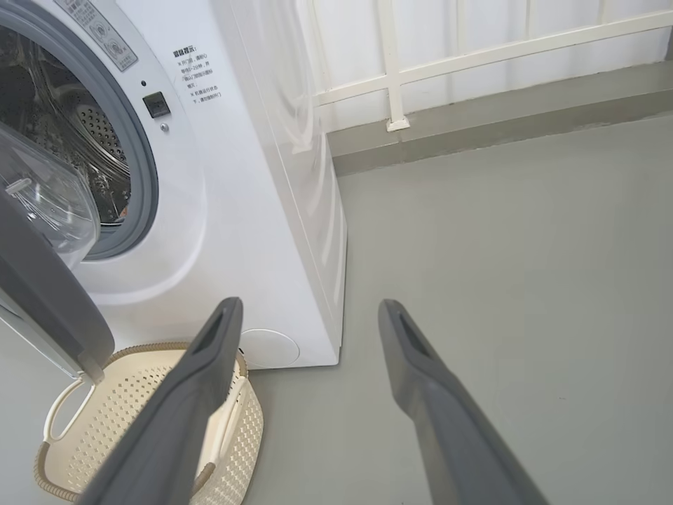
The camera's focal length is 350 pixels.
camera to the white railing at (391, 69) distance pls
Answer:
0.997 meters
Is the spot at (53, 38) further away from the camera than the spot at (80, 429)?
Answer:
no
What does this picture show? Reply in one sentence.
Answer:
Two grey gripper fingers point towards a white front-loading washing machine with its door open, beside a cream basket on a grey floor with a white railing behind.
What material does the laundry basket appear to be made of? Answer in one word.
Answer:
Plastic
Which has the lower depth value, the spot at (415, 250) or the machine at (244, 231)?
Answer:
the machine at (244, 231)
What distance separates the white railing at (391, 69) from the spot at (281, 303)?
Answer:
0.829 meters
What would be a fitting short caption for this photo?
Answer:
Gripper near an open washing machine
